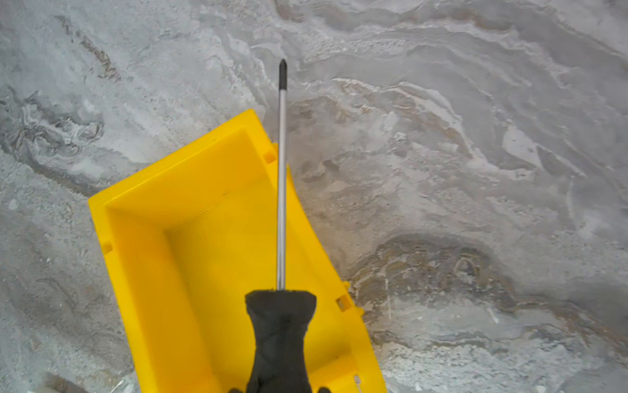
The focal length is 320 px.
- Quick one: depth of the screwdriver @ x=280, y=334?
- About 8.8 cm
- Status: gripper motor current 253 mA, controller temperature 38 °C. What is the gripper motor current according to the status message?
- The gripper motor current is 253 mA.
- i need the depth for point x=425, y=146
- About 26.8 cm
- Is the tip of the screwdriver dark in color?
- Yes, the screwdriver's tip is dark.
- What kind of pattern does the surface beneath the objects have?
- It has a swirling, marble-like pattern with veins of gray, white and brown.
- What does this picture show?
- A screwdriver with a black handle and a metal shaft is seen over a yellow plastic bin on a gray marbled surface.
- Less than 10 cm between the lens and point x=108, y=383? (Y/N)
- N
